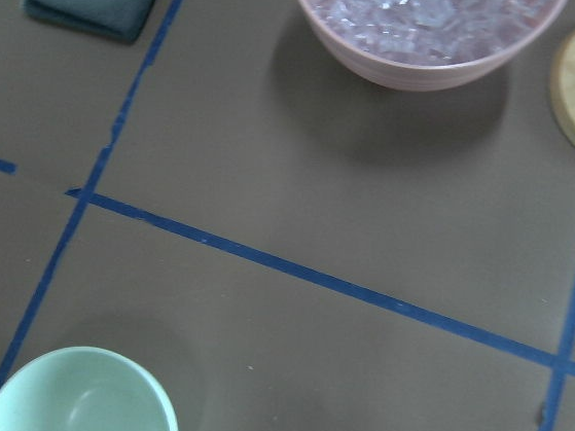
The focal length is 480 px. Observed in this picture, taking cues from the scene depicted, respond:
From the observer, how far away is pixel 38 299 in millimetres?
397

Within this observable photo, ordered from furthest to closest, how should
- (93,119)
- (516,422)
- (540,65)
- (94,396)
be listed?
(93,119), (540,65), (94,396), (516,422)

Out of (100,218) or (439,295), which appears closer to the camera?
(439,295)

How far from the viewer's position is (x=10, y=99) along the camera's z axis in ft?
1.460

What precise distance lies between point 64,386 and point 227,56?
0.303 metres

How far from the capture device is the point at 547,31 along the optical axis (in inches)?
16.01

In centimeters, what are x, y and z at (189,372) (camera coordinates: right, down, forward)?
(-7.6, 12.2, 37.0)

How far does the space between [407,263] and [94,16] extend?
0.355 metres

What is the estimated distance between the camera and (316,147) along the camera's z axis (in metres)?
0.403

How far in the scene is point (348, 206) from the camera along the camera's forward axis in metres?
0.388

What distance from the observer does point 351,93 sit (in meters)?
0.411

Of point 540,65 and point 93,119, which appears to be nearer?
point 540,65

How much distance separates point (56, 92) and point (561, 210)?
17.57 inches

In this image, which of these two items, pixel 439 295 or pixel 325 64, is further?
pixel 325 64

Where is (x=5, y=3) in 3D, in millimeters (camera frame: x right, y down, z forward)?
(-273, -206, 472)

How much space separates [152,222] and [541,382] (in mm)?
327

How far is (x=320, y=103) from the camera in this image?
0.412m

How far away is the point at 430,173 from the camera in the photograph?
15.23 inches

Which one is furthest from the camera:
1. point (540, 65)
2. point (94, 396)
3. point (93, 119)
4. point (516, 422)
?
point (93, 119)

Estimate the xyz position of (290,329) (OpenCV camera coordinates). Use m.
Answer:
(0.002, 0.089, 0.369)

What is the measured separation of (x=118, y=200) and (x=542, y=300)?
351mm

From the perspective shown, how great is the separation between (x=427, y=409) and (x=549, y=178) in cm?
20.6

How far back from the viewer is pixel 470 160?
15.19 inches
